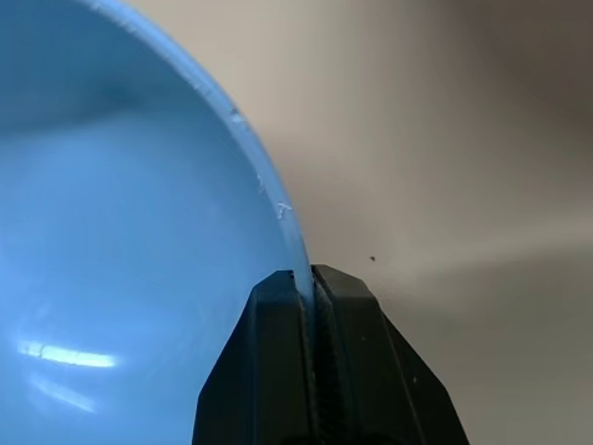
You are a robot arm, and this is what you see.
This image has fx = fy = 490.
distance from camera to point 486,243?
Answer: 13.0 cm
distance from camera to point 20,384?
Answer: 13.8 cm
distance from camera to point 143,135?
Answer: 11.5 cm
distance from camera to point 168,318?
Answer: 13.0 cm
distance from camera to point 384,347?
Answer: 7.0 cm
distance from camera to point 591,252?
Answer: 11.7 cm
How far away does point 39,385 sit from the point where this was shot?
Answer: 13.8 cm
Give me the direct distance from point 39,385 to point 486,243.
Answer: 13.3 cm
